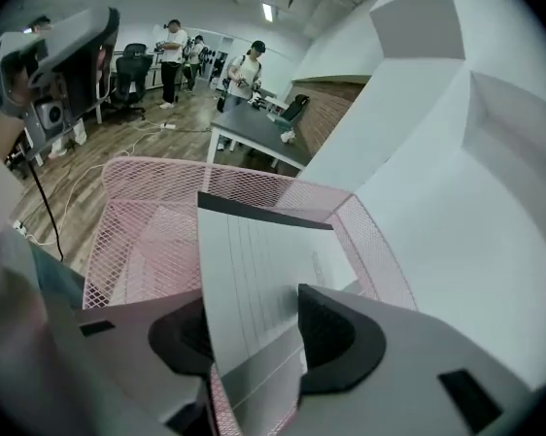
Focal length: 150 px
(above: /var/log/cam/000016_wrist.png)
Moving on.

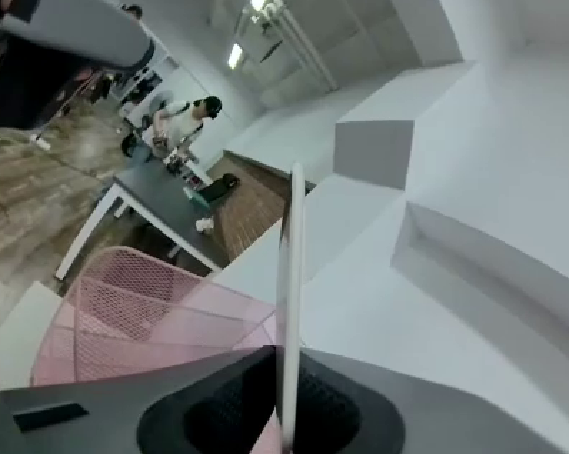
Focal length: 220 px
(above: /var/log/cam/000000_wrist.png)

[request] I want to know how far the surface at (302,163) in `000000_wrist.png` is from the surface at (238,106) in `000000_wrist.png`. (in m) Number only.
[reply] 5.12
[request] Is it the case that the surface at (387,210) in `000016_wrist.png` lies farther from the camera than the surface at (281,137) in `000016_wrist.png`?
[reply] No.
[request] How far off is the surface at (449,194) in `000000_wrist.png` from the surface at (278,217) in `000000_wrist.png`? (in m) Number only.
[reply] 1.00
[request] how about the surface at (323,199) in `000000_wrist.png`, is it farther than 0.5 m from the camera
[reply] Yes.
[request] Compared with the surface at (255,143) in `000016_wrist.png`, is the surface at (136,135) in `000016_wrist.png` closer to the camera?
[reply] No.
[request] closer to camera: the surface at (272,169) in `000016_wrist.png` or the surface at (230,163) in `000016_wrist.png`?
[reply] surface at (230,163) in `000016_wrist.png`
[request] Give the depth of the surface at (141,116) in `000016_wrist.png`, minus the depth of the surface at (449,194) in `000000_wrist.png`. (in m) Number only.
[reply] 1.02
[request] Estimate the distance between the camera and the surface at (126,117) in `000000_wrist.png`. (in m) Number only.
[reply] 4.77
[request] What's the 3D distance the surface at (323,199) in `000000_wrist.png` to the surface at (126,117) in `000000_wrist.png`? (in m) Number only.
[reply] 6.60
